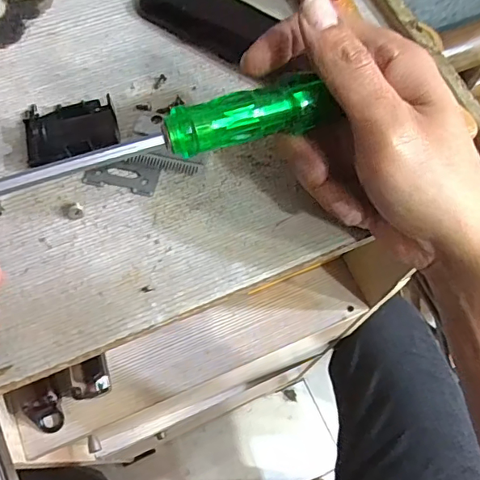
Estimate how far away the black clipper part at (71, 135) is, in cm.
29.1
